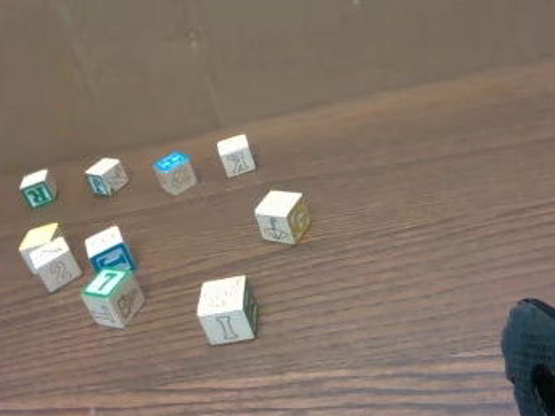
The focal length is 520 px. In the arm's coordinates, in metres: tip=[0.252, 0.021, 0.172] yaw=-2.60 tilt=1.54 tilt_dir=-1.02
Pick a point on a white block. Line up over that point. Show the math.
White block: pixel (226, 309)
Where the gripper would land: below the picture
Error right in the picture ≈ -0.066 m
Error up in the picture ≈ 0.174 m
Picture right, in the arm's axes = (cos(yaw), sin(yaw)) = (cos(-2.60), sin(-2.60)) = (-0.857, -0.516)
Picture up, in the arm's axes = (-sin(yaw), cos(yaw)) = (0.516, -0.857)
Move = error right × picture right + error up × picture up = -0.066 × (-0.857, -0.516) + 0.174 × (0.516, -0.857) = (0.146, -0.115) m
Target = tip + move = (0.252, 0.021) + (0.146, -0.115) = (0.398, -0.094) m
Distance to move = √(0.146² + (-0.115)²) = 0.186 m
Lined up before the move (within 0.02 m)? 0.186 ≥ 0.02, so no
